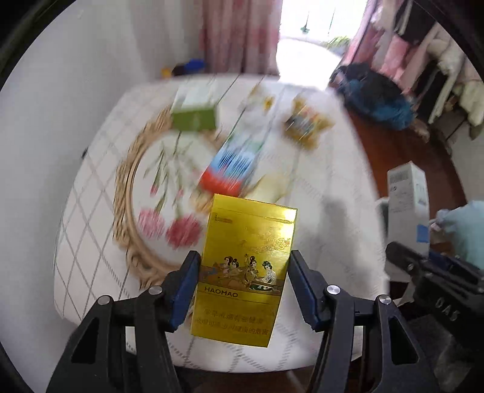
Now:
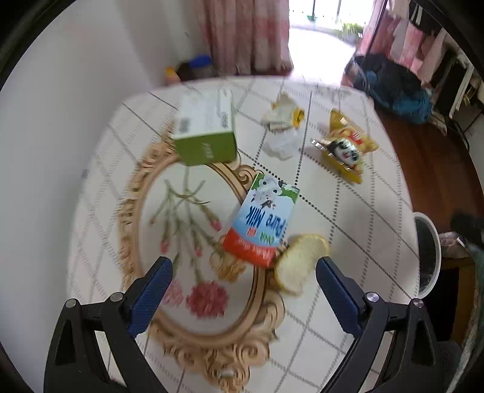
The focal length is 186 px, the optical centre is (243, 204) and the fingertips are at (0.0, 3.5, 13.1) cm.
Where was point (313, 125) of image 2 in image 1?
[281, 111]
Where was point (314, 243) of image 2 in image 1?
[273, 185]
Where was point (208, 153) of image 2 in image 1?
[196, 123]
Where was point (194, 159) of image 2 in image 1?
[185, 126]
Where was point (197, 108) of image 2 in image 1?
[190, 91]
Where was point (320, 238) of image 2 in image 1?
[278, 182]
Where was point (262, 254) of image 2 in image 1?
[229, 184]
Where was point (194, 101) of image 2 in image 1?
[189, 85]
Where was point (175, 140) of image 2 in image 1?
[171, 113]
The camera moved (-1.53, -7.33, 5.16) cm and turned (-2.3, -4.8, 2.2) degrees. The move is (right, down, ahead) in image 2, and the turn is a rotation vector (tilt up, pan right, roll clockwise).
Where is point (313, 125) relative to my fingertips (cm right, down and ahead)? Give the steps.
Same point in image 1: (281, 111)
Lens distortion: too large to triangulate
Depth ≈ 24.5 cm
Right of the camera ≈ 10.4 cm
Down from the camera ≈ -11.9 cm
From the fingertips = (right, down, depth) - fingertips = (10.4, -11.9, 24.5) - (0.0, 3.5, 13.1) = (10.4, -15.4, 11.4) cm
Is that point where the fingertips would close? no
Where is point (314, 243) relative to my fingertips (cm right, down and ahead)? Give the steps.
Same point in image 1: (273, 185)
Lens distortion: small
With the camera's turn undone = (273, 185) rotated by (2.3, 4.8, -2.2) degrees = (289, 176)
Parallax in y = 176 - 243 = -67 px
Pixels from centre = 176 - 204 = -28 px
Depth = (focal length · move down - pixels from centre · move ahead) / parallax = (186 · (-7.33) - (-28) · 5.16) / (-67) = (-1363.38 - (-144.48)) / (-67) = -1218.9 / (-67) = 18.2 cm
Right of the camera ≈ 7.5 cm
Down from the camera ≈ 4.0 cm
From the fingertips = (right, down, depth) - fingertips = (7.5, 4.0, 18.2) - (0.0, 3.5, 13.1) = (7.5, 0.5, 5.1) cm
Is that point where the fingertips would close? no
